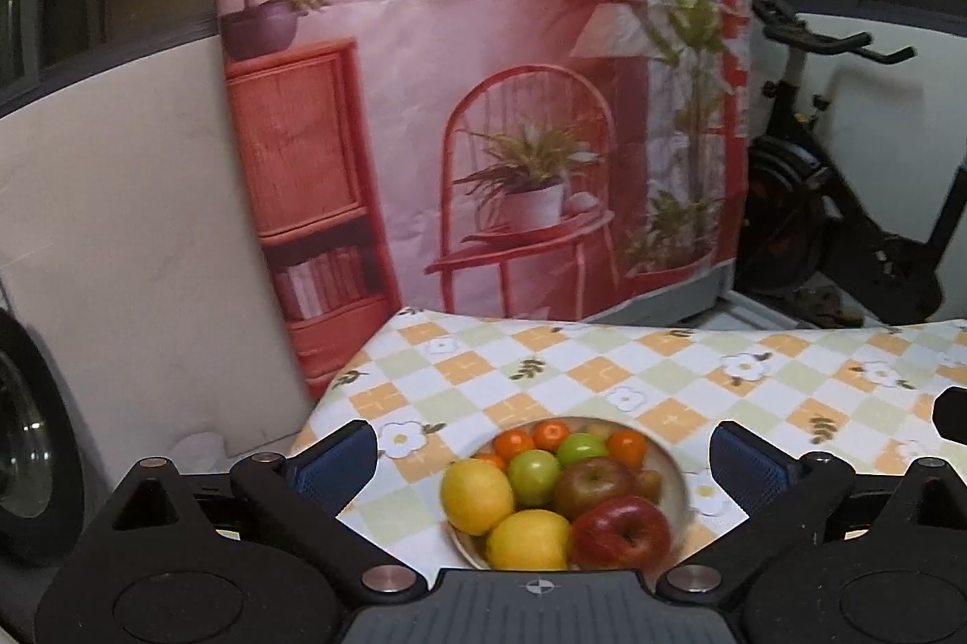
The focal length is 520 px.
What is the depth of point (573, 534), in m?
0.312
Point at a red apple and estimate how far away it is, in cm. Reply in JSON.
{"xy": [622, 534], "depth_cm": 30.4}
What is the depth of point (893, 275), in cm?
114.2
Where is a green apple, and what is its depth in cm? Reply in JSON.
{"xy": [580, 446], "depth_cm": 41.6}
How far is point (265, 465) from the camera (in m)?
0.093
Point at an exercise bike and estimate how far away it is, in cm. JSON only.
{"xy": [807, 221], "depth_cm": 134.3}
